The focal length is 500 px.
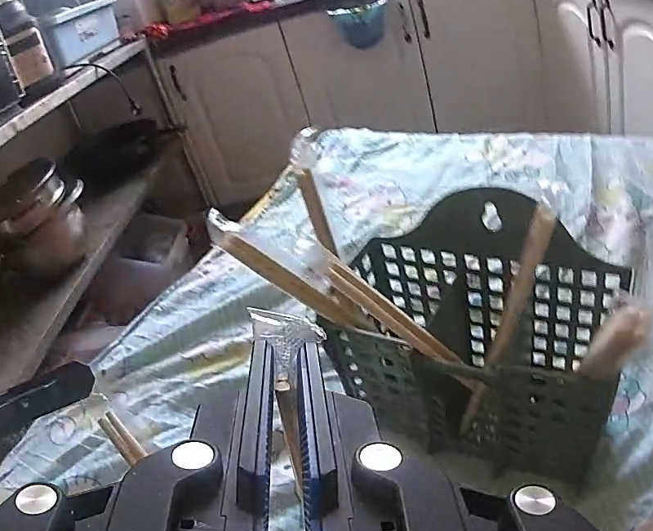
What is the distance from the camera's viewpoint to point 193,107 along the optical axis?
156.8cm

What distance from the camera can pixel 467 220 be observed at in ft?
0.940

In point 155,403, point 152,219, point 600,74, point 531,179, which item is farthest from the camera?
point 152,219

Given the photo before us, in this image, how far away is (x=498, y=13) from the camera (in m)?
1.370

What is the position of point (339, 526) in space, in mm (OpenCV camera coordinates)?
(3, 41, 71)

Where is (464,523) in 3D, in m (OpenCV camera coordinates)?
(0.022, 0.041, 0.070)

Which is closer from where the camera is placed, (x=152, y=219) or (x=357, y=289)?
(x=357, y=289)

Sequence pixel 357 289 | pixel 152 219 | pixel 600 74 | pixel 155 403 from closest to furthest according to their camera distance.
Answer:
1. pixel 357 289
2. pixel 155 403
3. pixel 600 74
4. pixel 152 219

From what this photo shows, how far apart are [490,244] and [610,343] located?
0.423 feet

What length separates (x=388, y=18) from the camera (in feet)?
4.575

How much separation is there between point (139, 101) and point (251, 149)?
16.57 inches

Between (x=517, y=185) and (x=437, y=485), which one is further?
(x=517, y=185)

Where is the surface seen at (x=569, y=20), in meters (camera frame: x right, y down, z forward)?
(0.696, -0.664, 1.164)

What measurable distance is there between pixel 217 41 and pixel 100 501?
1584 mm

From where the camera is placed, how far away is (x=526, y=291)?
0.702 feet

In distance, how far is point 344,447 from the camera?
8.7cm

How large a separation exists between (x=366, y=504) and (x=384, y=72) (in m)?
1.571

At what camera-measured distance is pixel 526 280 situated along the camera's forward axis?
210 mm

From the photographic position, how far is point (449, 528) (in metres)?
0.067

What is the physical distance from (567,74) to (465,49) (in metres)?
0.338

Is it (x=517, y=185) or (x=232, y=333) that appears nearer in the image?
(x=232, y=333)

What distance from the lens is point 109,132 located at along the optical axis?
151.7 centimetres

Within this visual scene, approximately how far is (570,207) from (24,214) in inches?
36.08
